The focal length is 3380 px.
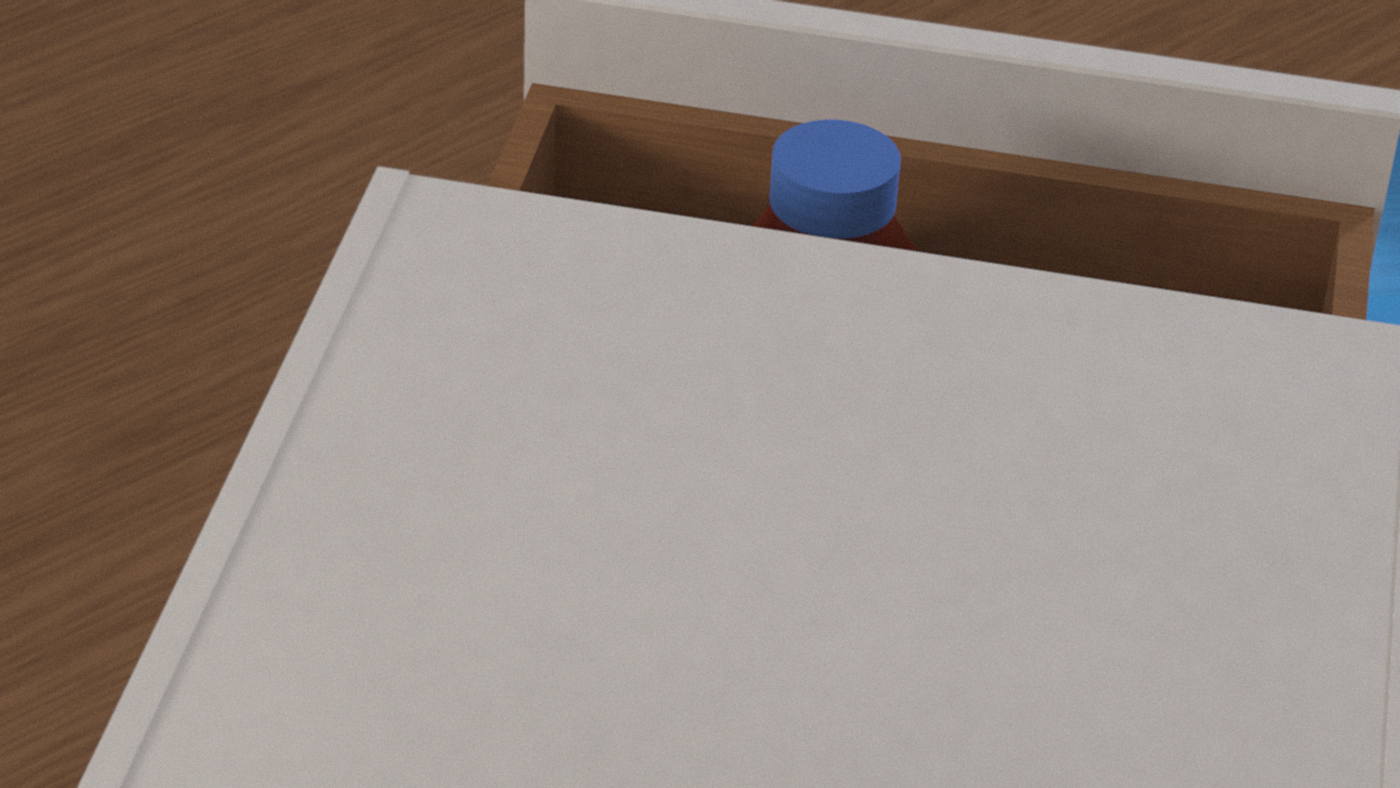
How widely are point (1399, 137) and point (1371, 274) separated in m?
0.05

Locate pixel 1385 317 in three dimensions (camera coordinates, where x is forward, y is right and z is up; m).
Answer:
(1.250, 0.253, 0.028)

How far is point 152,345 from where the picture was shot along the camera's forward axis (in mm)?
2609

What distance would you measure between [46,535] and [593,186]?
1.64 m

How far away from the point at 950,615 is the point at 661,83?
9.30 inches

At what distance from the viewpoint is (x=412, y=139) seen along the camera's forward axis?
2.84 m

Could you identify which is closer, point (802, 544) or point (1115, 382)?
point (802, 544)

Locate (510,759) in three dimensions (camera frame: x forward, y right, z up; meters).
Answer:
(0.616, -0.034, -0.067)

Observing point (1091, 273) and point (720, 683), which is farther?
point (1091, 273)

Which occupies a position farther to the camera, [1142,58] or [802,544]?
[1142,58]

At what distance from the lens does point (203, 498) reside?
2.47 metres

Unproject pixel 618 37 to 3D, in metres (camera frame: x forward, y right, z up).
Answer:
(0.840, -0.020, 0.089)

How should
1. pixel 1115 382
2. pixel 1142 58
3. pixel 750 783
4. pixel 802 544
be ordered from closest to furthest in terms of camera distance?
1. pixel 750 783
2. pixel 802 544
3. pixel 1115 382
4. pixel 1142 58

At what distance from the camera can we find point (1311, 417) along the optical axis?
703 millimetres

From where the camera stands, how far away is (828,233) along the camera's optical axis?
786 mm

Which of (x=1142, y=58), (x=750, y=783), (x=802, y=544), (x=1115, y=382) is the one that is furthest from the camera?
(x=1142, y=58)

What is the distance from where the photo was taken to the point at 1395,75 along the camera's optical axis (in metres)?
2.98

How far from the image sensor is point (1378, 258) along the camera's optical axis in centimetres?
127.1

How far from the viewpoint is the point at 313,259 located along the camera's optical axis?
2704 millimetres

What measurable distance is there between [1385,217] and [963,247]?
1.541ft

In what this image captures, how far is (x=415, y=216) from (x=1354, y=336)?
0.21 m

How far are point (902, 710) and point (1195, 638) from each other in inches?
2.42

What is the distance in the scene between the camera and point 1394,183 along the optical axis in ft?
4.19
